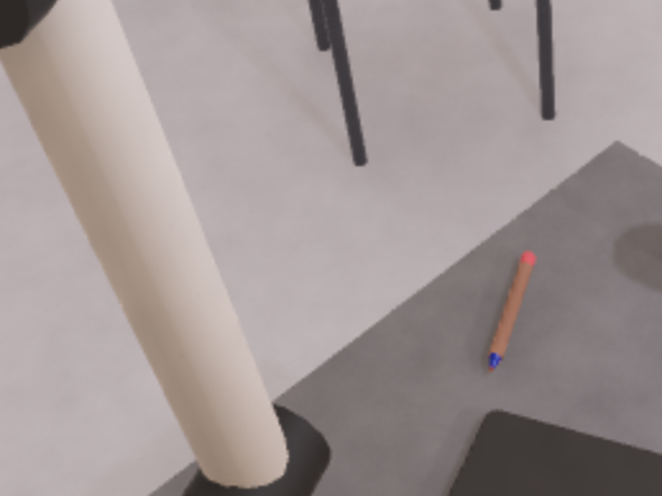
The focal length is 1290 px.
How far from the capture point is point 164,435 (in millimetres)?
2128

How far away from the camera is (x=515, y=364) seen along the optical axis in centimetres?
105.5

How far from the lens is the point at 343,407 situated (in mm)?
1053

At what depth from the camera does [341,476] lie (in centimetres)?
100.6

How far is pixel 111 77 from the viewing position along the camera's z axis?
0.602 m

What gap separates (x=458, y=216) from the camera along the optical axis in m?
2.372

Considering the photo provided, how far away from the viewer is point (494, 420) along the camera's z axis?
100.5cm

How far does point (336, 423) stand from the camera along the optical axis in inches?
41.07
